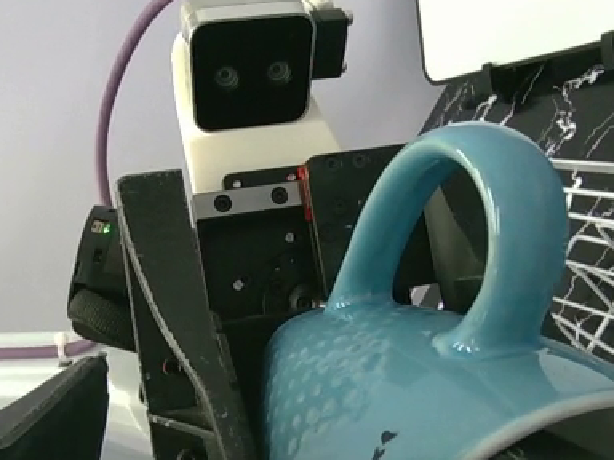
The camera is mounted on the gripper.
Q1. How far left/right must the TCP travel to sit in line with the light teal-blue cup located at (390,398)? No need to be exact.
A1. Around 1 in to the right.

